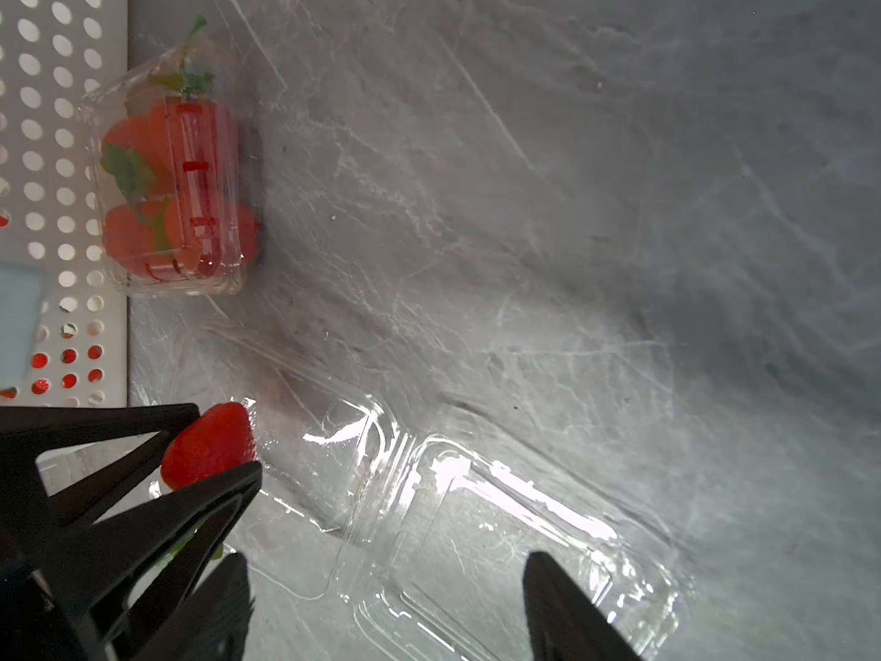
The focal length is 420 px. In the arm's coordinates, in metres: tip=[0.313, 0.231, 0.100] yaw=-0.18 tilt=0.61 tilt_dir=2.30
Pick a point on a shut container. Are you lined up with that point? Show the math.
Shut container: pixel (173, 195)
Spot straight below the gripper: (493, 450)
Gap right in the image ≈ -0.136 m
Gap up in the image ≈ 0.101 m
Image right, in the arm's axes = (cos(yaw), sin(yaw)) = (cos(-0.18), sin(-0.18)) = (0.984, -0.179)
Image up, in the arm's axes = (-sin(yaw), cos(yaw)) = (0.179, 0.984)
Move = gap right × image right + gap up × image up = -0.136 × (0.984, -0.179) + 0.101 × (0.179, 0.984) = (-0.116, 0.124) m
Goal = tip + move = (0.313, 0.231) + (-0.116, 0.124) = (0.197, 0.355) m
Length of the move = √((-0.116)² + 0.124²) = 0.170 m
Lined up (within 0.02 m)? 0.170 ≥ 0.02, so no
